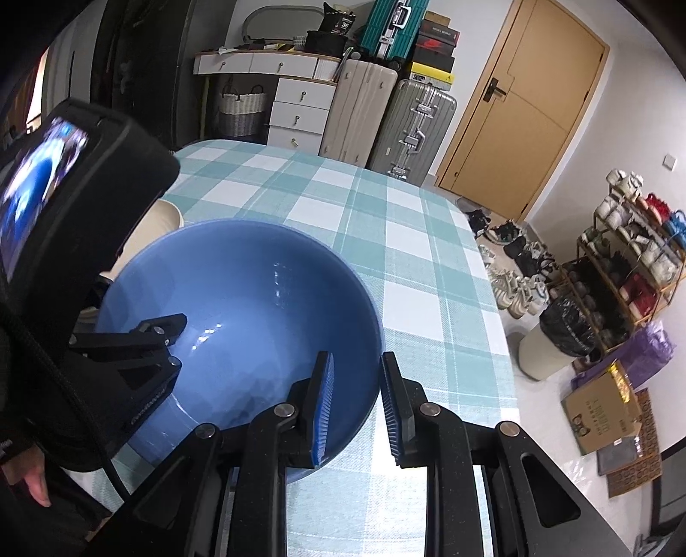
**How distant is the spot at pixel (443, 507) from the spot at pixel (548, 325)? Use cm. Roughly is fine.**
103

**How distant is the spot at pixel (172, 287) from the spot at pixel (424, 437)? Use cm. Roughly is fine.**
18

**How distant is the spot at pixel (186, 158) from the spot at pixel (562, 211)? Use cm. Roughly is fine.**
238

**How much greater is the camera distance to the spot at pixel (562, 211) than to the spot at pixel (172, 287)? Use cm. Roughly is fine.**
141

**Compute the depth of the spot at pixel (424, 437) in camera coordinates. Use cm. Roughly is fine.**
7

